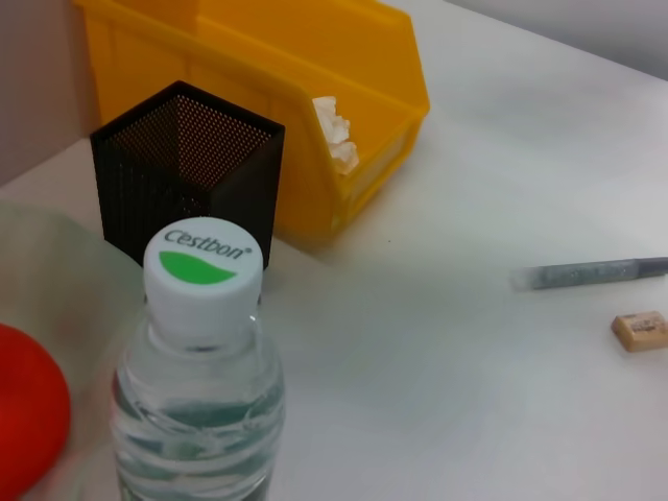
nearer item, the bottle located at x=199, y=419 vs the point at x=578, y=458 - The bottle located at x=199, y=419.
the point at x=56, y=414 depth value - 29.2 centimeters.
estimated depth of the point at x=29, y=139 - 44.0 centimeters.
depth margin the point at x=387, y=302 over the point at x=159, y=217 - 8.9 centimeters.
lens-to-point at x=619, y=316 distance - 41.8 centimeters.
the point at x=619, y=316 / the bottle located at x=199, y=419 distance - 32.1 centimeters.
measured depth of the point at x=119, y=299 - 33.0 centimeters.
